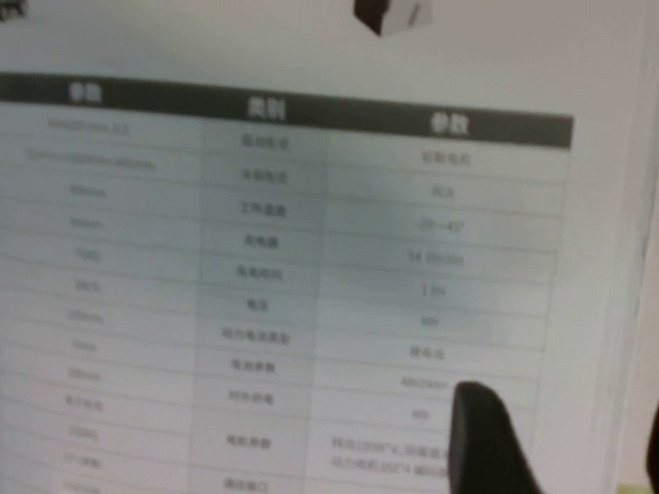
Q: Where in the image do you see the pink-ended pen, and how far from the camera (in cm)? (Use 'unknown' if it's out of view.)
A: unknown
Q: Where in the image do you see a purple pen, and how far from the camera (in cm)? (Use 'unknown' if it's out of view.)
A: unknown
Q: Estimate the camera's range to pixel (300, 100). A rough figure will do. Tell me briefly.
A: Pixel (300, 100) sits about 16 cm away.
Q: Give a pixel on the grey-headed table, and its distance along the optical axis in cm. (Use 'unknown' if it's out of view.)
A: (310, 114), 16 cm
